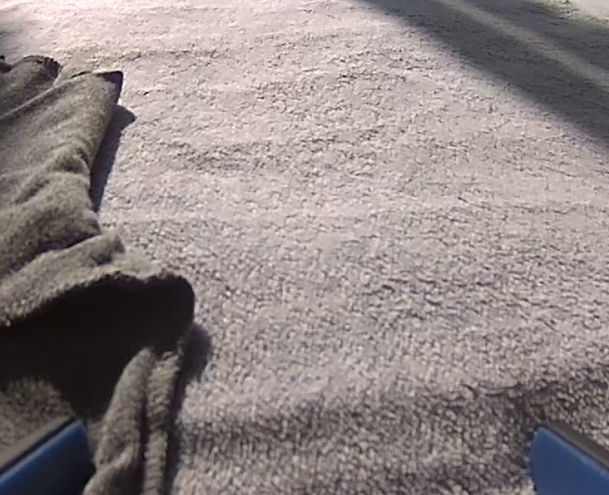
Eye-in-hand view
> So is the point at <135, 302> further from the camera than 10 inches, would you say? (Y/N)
N
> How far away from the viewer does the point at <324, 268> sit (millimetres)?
In camera coordinates, the point at <324, 268> has a depth of 197 millimetres.
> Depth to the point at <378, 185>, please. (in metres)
The z-distance from the camera to the point at <378, 185> is 0.240 metres.
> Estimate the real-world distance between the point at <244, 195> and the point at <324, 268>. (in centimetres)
distance from the point at <244, 195> to the point at <324, 268> is roughly 5.4 centimetres
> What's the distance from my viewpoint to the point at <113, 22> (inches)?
The camera is separated from the point at <113, 22> by 15.7 inches.
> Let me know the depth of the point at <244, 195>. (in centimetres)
Measured from the camera, the point at <244, 195> is 23.6 centimetres away.
